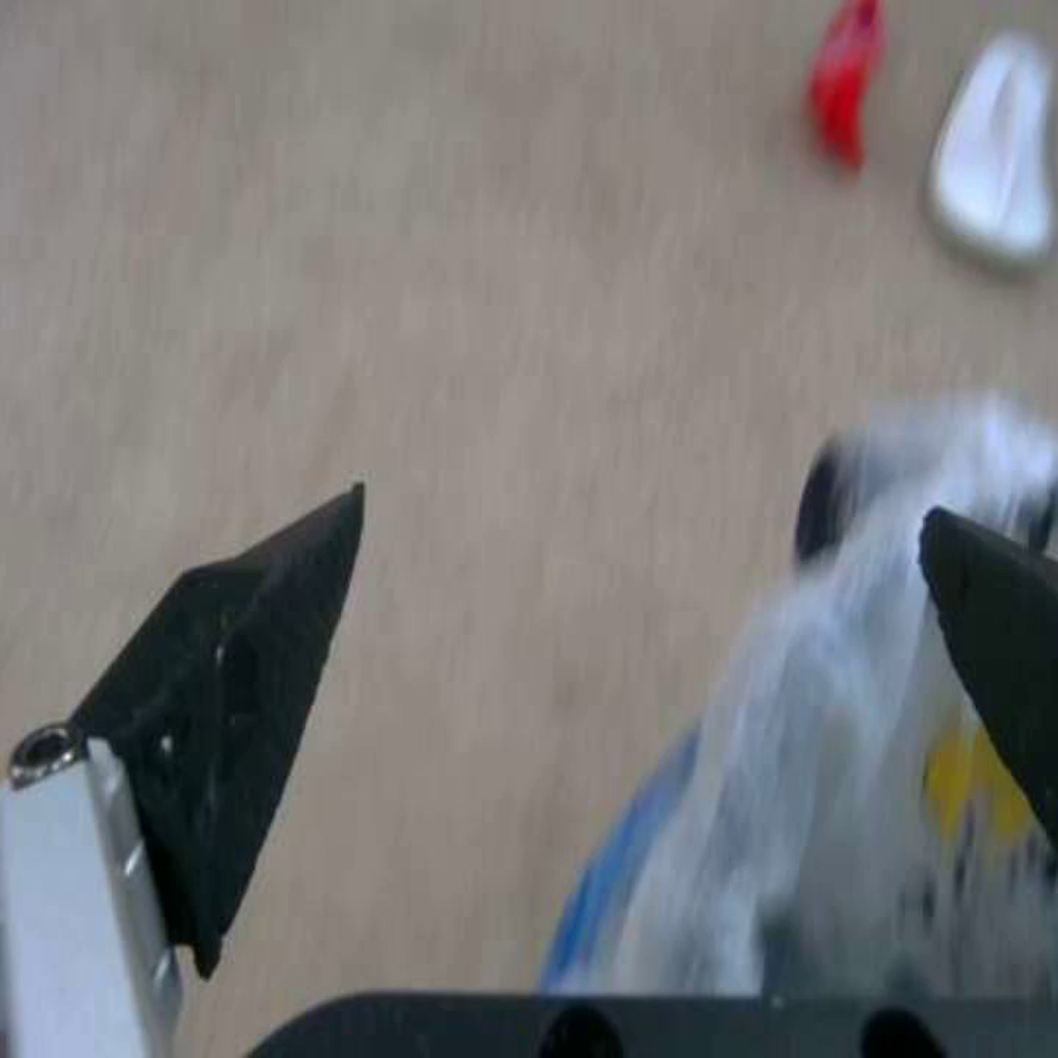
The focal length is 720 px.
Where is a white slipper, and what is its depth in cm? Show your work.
Position in the image: (992, 200)
Edge pixels: (934, 150), (1044, 148)
Size in pixels = √((1044 − 934)² + (150 − 148)²) = 110 px
Physical size ≈ 9.4 cm
Depth = focal length × physical size / size in pixels = 720 × 9.4 / 110 = 61.5 cm
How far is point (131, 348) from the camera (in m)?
0.497
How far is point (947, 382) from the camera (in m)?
0.548
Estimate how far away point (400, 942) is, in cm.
36.9
